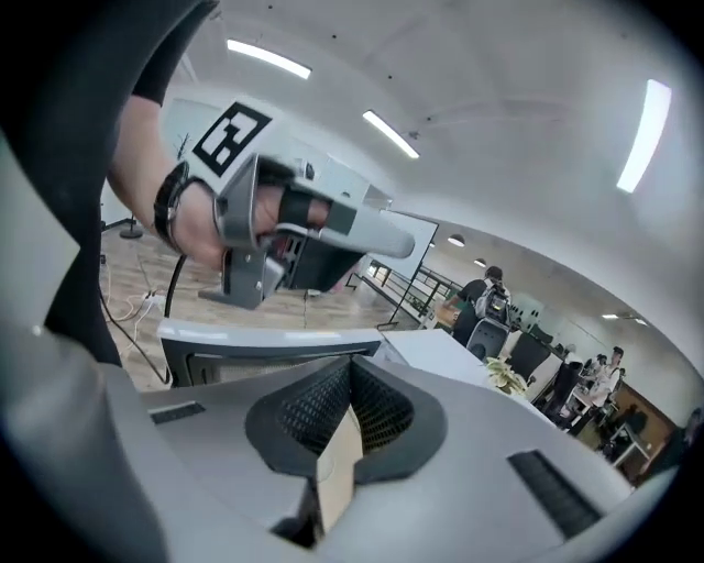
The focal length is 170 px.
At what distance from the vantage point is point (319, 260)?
0.17 m

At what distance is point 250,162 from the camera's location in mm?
97

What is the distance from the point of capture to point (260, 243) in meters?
0.12

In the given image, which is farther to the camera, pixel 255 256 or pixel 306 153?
pixel 306 153

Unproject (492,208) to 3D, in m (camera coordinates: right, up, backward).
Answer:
(2.584, 1.297, -2.415)

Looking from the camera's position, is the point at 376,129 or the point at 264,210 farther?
the point at 376,129

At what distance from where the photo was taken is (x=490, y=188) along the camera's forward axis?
244.2 cm

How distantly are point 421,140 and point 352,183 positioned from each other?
6.159 ft

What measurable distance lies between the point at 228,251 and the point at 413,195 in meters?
4.65

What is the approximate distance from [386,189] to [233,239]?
187.75 inches

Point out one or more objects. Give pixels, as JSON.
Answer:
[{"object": "open door", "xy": [270, 343]}]

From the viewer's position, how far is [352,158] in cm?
343.0

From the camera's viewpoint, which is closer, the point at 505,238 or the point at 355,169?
the point at 505,238

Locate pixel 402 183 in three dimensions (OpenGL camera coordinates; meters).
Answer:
(1.387, 2.681, -4.209)

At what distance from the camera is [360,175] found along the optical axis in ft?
11.98

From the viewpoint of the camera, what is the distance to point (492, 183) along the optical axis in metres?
2.40

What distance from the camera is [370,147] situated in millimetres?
3456

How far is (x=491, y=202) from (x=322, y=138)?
3675 mm
